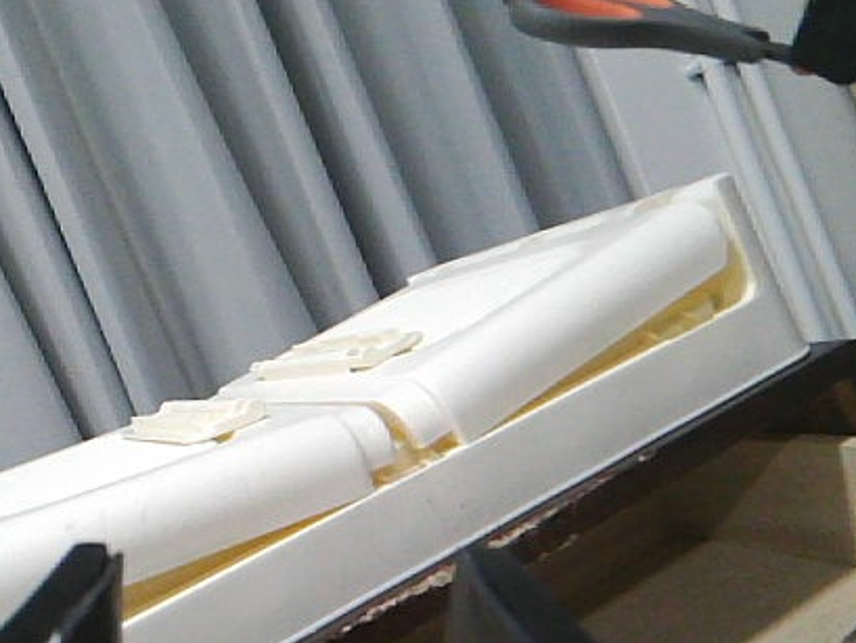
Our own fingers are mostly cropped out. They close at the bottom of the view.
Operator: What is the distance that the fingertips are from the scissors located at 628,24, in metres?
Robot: 0.328
